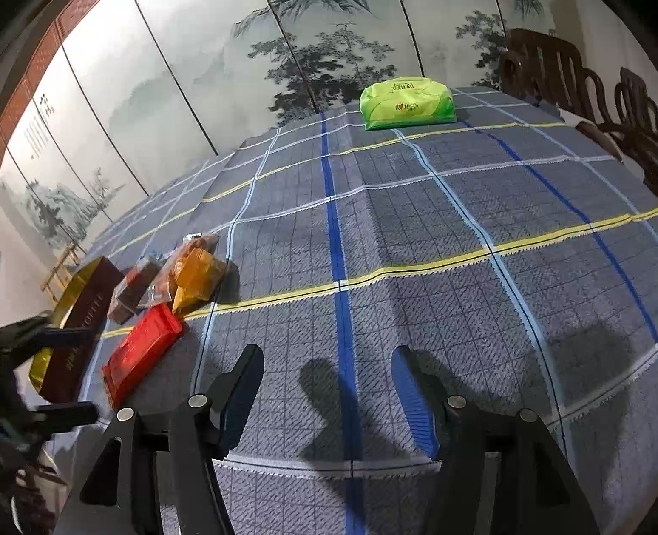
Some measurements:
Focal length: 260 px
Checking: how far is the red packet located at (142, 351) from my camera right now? About 0.171 meters
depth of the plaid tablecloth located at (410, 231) About 0.181 meters
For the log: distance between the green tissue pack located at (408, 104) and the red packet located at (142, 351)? About 0.413 meters
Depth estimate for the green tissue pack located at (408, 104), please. About 0.295 meters
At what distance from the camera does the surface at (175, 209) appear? About 0.411 meters
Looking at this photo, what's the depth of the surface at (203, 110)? About 0.884 meters
